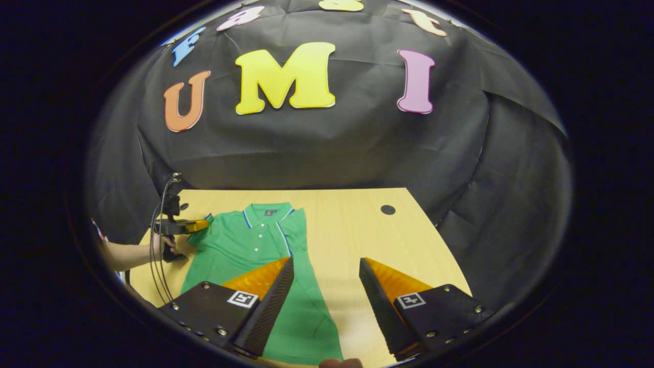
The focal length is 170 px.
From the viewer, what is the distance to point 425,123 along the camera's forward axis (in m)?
0.490

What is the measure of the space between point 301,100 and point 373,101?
238 millimetres

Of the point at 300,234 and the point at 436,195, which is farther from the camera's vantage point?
the point at 436,195

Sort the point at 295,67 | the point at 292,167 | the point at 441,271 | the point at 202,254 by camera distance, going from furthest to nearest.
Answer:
1. the point at 292,167
2. the point at 295,67
3. the point at 202,254
4. the point at 441,271

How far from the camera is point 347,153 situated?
22.56 inches

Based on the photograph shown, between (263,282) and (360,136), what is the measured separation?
0.548 m

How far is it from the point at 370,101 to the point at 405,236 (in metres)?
0.498

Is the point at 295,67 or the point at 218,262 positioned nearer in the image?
the point at 218,262

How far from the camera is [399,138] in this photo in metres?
0.536

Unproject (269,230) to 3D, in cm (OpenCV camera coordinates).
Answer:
(-17.2, 14.1, 44.6)

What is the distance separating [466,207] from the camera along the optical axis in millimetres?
610

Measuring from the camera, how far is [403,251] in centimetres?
38.2

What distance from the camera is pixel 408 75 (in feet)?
1.263

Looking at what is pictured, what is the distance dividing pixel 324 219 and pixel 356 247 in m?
0.151

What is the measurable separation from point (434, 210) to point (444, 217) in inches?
5.18

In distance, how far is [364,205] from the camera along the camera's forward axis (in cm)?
56.8

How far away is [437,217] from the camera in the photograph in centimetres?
77.3

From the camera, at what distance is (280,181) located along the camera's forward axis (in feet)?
2.095

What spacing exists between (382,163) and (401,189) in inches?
6.65

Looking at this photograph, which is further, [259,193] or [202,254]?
[259,193]

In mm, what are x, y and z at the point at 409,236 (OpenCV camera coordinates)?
(242, 164, 427)

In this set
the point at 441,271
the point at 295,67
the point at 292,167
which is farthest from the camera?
the point at 292,167

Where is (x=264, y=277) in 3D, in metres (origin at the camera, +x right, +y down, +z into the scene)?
(-0.048, 0.076, 0.100)
